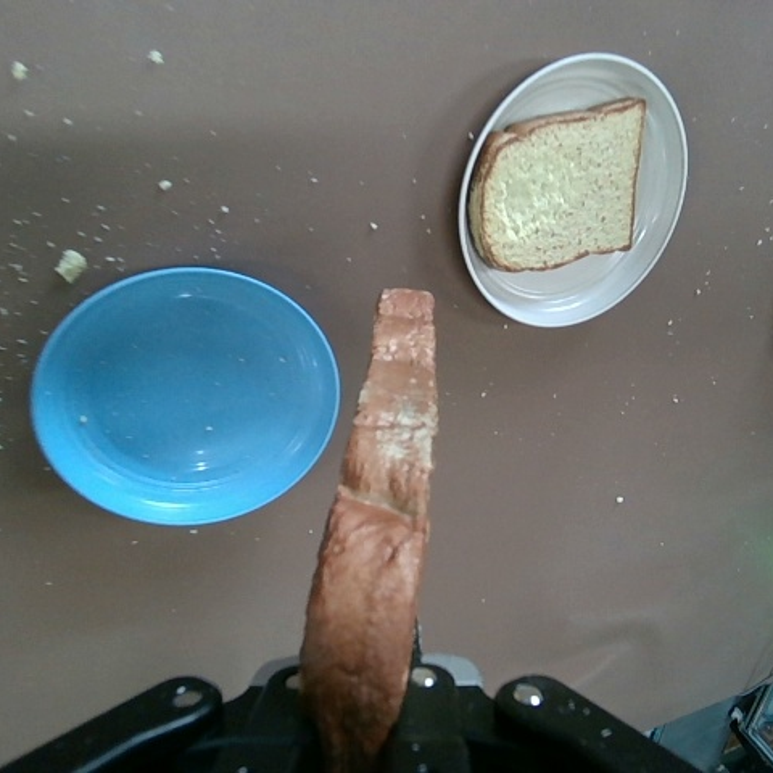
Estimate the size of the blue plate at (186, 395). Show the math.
Real span ≈ 19.6 cm
Edges: (31, 396), (338, 396)
Span in the image = 338 - 31 = 307 px
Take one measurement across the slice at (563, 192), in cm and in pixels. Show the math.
Real span ≈ 11.0 cm
Edges: (546, 116), (578, 259)
Span in the image = √((578 - 546)² + (259 - 116)²) = 147 px
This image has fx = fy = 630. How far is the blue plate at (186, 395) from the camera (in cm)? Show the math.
Distance from the camera = focal length · real span / span in the image = 630 · 19.6 / 307 = 40.2 cm
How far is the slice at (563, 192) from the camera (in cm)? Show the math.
Distance from the camera = focal length · real span / span in the image = 630 · 11.0 / 147 = 47.1 cm
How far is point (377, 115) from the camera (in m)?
0.401
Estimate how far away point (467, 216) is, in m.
0.445
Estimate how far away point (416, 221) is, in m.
0.446
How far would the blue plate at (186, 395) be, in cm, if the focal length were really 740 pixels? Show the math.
Distance from the camera = focal length · real span / span in the image = 740 · 19.6 / 307 = 47.2 cm
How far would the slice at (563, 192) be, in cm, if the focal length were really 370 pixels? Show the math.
Distance from the camera = focal length · real span / span in the image = 370 · 11.0 / 147 = 27.7 cm
